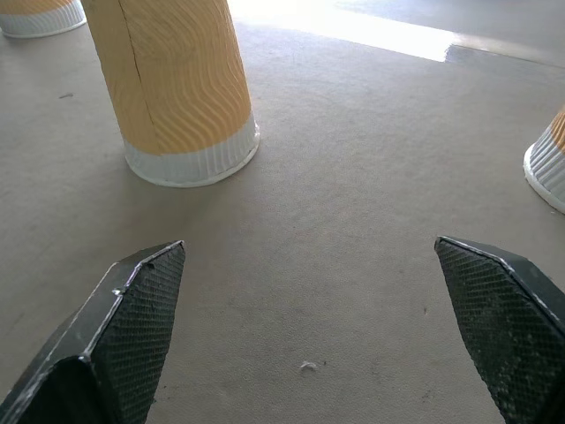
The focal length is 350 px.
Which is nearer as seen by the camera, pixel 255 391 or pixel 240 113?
pixel 255 391

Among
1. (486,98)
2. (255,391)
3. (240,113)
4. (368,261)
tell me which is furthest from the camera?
(486,98)

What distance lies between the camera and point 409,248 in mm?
148

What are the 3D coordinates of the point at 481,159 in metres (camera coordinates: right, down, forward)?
(0.106, -0.028, 0.182)

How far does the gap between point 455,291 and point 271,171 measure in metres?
0.11

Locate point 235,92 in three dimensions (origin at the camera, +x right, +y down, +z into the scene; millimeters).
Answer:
(-19, -58, 171)

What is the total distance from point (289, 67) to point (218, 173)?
0.408 feet

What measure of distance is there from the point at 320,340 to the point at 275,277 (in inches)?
1.20

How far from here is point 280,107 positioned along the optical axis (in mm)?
225

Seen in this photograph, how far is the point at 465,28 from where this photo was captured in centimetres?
29.2

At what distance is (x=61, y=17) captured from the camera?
306mm

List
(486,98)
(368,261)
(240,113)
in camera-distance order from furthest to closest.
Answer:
(486,98), (240,113), (368,261)

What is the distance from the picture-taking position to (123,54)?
14.4 centimetres

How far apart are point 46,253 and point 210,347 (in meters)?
0.09

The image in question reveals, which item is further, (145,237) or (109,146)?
(109,146)

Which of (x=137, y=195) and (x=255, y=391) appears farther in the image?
(x=137, y=195)

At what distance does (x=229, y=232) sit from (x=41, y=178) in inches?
4.18

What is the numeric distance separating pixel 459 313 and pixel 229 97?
0.13m

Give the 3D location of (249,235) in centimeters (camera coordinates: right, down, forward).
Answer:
(-1.2, 1.0, 15.8)

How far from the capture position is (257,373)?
12.0 centimetres

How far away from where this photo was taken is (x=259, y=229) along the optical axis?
160mm

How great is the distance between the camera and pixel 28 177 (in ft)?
0.60

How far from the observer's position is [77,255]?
151mm
